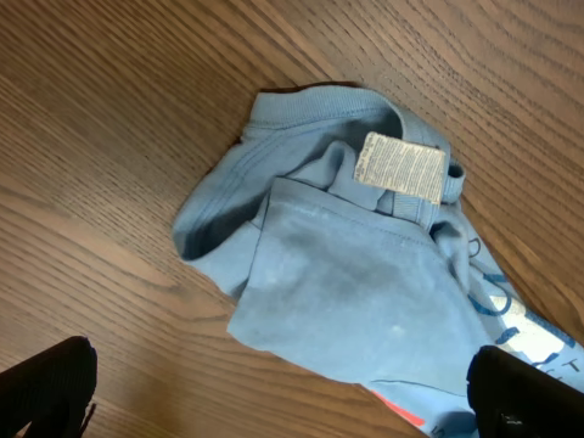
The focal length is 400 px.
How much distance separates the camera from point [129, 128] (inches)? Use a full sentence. Point [129, 128] sits 8.3 inches from the camera.
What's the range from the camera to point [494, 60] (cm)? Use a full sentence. Point [494, 60] sits 21.1 centimeters from the camera.
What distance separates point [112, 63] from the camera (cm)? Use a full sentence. The estimated depth of point [112, 63] from the camera is 19.8 centimeters.
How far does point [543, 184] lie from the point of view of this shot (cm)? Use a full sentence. In camera coordinates, point [543, 184] has a depth of 24.4 centimeters.
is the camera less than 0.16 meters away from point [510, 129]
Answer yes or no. No
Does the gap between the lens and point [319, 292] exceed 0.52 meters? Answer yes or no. No
